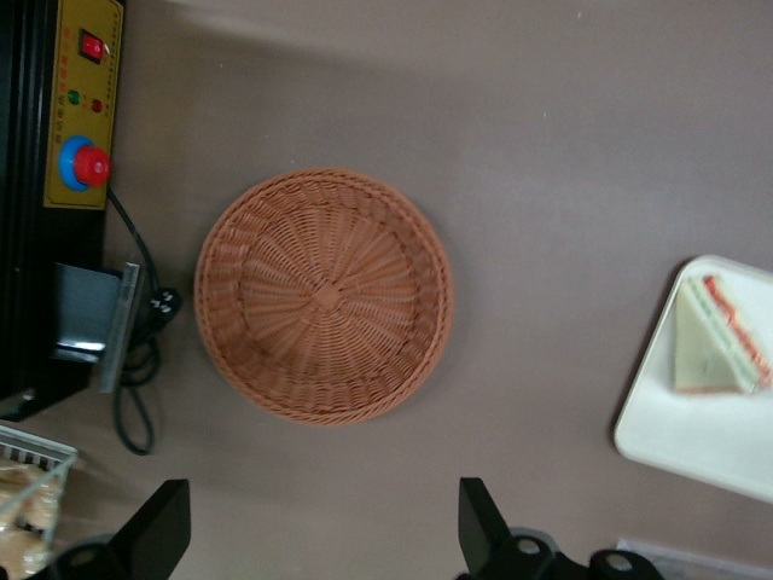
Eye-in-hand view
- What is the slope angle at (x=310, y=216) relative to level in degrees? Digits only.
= 11
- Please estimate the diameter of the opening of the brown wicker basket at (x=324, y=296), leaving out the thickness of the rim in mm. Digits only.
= 268
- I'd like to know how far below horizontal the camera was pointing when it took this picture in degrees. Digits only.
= 82
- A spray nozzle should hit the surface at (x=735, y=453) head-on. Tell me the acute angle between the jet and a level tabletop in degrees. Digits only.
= 89
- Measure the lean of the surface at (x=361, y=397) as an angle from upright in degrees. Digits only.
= 44
